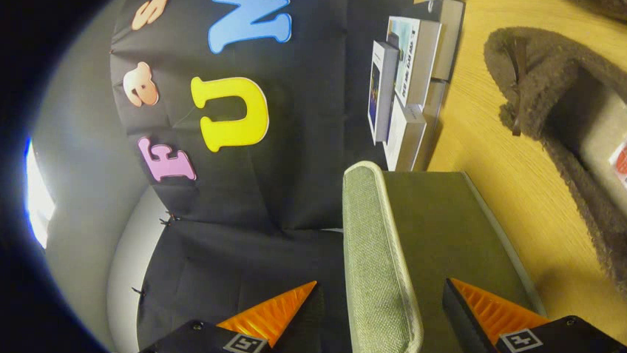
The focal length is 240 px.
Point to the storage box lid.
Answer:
[377,269]

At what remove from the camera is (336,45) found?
64.4 centimetres

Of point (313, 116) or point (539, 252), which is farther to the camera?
point (313, 116)

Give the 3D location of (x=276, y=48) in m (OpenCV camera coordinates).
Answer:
(-0.150, -0.458, 0.671)

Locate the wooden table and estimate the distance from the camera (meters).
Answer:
(496,157), 0.223 meters

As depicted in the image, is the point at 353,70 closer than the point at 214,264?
Yes

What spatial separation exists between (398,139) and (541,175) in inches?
10.92

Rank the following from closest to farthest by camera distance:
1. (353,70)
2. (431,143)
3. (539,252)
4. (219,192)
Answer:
1. (539,252)
2. (431,143)
3. (353,70)
4. (219,192)

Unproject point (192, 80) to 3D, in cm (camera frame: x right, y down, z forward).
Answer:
(-48.3, -40.1, 76.2)

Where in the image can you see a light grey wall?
[81, 135]

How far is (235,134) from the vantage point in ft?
2.933

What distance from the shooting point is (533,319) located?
0.055 meters

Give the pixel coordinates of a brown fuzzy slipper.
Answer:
(607, 164)

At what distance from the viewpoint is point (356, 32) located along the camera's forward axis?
604mm

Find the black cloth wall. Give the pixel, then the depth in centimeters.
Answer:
[289, 157], 93.5 centimeters

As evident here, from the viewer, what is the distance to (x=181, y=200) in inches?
46.39

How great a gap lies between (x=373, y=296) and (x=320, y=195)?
0.886 meters

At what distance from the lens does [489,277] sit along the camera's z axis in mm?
161

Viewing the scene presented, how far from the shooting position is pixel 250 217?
1175 millimetres

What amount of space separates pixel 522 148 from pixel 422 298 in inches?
7.64

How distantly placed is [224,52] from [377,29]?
500mm

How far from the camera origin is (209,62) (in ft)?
2.341
